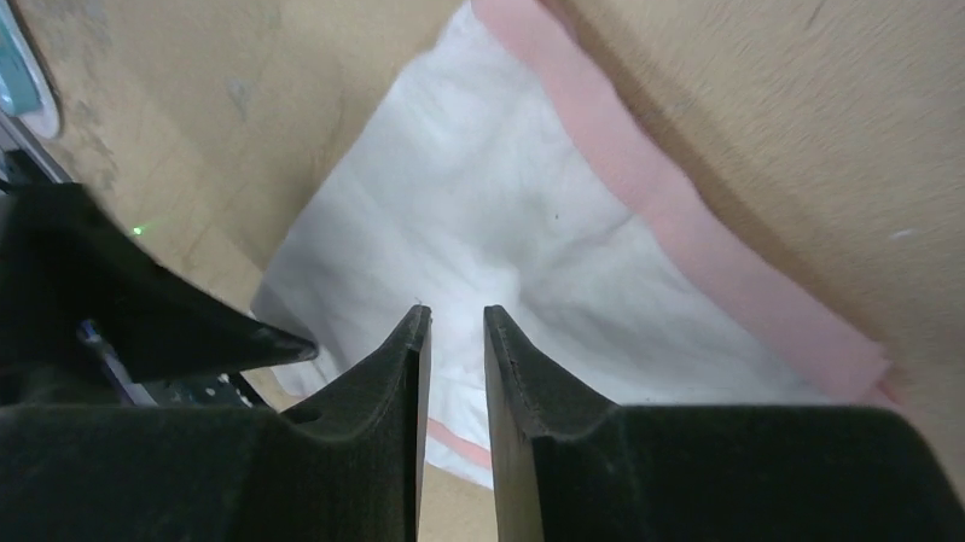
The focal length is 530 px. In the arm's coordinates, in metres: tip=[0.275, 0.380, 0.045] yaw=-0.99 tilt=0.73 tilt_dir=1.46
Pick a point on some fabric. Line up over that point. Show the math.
Fabric: at (504, 198)
Where the gripper would land: (510, 274)
Error right in the picture ≈ -0.002 m
Error up in the picture ≈ 0.026 m
Picture right, in the arm's axes = (cos(yaw), sin(yaw)) = (cos(-0.99), sin(-0.99)) = (0.549, -0.836)
Picture up, in the arm's axes = (-sin(yaw), cos(yaw)) = (0.836, 0.549)
Move = error right × picture right + error up × picture up = -0.002 × (0.549, -0.836) + 0.026 × (0.836, 0.549) = (0.021, 0.016) m
Goal = tip + move = (0.275, 0.380) + (0.021, 0.016) = (0.296, 0.396) m
Length of the move = √(0.021² + 0.016²) = 0.026 m
Lined up before the move (within 0.02 m)? 0.026 ≥ 0.02, so no
